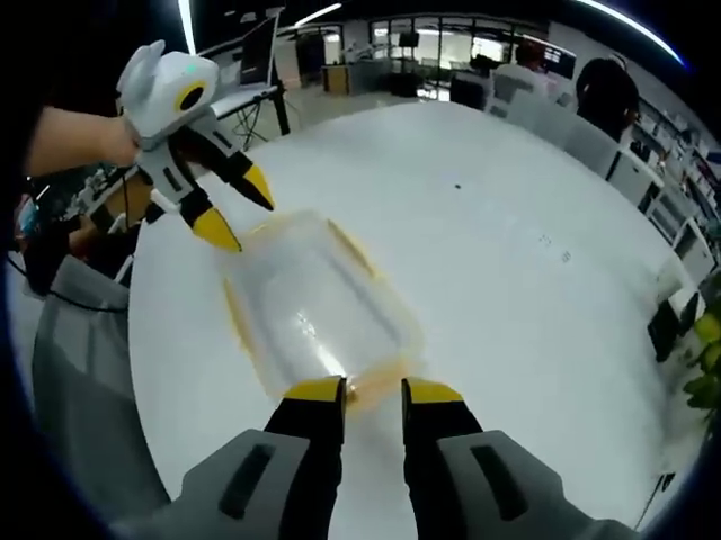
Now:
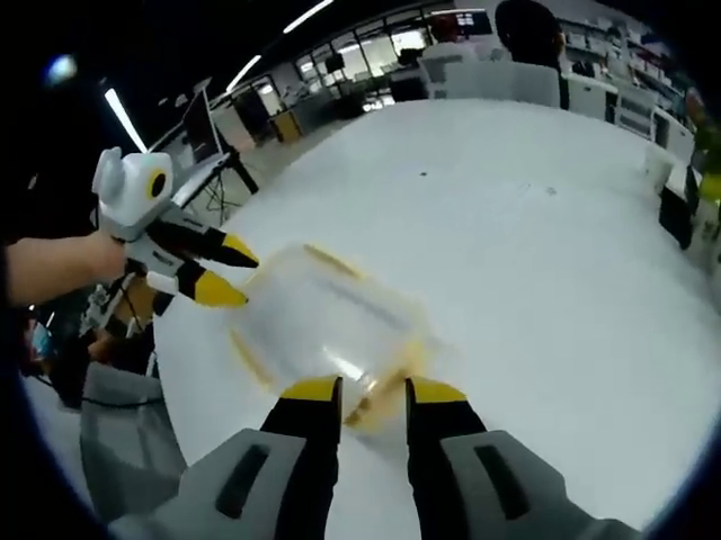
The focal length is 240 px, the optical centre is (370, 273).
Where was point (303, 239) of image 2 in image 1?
[320, 201]
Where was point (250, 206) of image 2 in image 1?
[276, 145]
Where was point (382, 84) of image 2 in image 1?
[445, 77]
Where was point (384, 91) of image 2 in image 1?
[444, 84]
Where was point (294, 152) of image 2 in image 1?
[337, 108]
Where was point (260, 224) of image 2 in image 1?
[281, 168]
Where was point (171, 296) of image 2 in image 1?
[168, 213]
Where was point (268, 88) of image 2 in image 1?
[335, 37]
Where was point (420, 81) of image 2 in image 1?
[482, 90]
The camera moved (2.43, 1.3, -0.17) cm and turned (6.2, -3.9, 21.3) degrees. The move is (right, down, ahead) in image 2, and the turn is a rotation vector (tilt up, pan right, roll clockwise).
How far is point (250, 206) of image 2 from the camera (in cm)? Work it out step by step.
Match in image 1: (276, 145)
Lens distortion: too large to triangulate
Depth by eye ≈ 57.8 cm
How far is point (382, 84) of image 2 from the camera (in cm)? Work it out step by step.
Match in image 1: (445, 77)
Lens distortion: too large to triangulate
Depth by eye ≈ 376.3 cm
